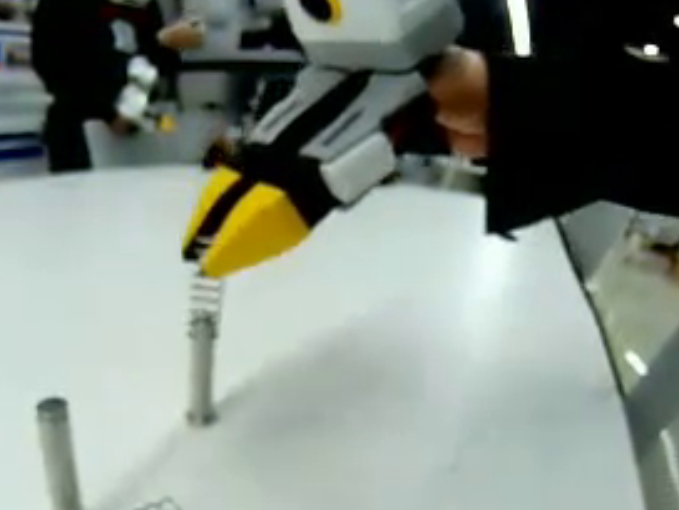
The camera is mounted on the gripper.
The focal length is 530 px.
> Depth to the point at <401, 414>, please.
29.0 centimetres
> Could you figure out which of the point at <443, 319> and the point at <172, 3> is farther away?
the point at <172, 3>
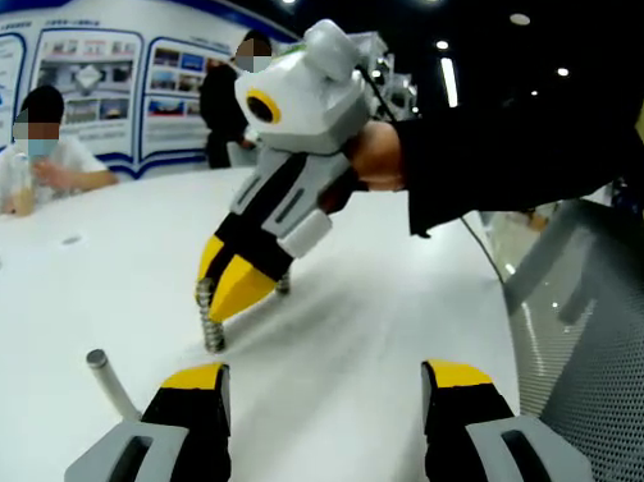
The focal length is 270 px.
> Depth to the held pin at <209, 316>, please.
15.8 centimetres
